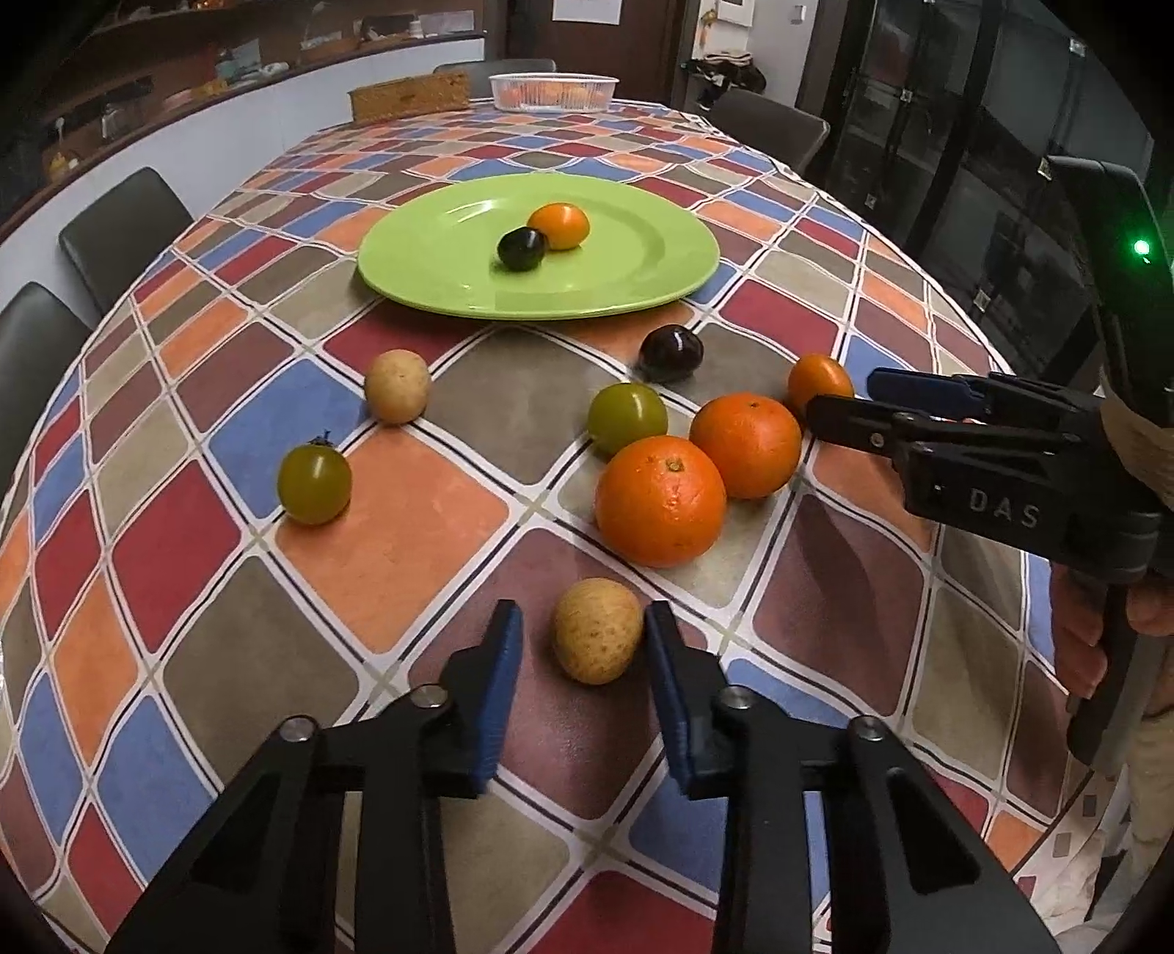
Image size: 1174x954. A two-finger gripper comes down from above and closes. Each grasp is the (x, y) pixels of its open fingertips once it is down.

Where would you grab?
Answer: [[271, 538], [376, 455]]

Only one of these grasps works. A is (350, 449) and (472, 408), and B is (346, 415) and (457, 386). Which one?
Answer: B

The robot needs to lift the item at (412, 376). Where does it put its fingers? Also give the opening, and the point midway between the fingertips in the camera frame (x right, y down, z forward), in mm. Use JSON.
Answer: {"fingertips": [[345, 421], [459, 380]], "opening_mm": 50, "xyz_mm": [-73, -40, 168]}

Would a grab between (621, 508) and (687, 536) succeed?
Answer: No

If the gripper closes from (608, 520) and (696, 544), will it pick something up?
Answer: No

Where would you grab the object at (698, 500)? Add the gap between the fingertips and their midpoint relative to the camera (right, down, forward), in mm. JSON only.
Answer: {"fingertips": [[566, 486], [741, 558]], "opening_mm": 62, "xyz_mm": [23, 7, 143]}

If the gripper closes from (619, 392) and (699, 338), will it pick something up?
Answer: Yes

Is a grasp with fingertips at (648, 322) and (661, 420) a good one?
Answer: No

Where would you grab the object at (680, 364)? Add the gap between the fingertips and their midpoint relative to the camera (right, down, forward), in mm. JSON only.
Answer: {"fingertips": [[605, 357], [727, 372]], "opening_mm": 56, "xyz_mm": [38, -60, 191]}

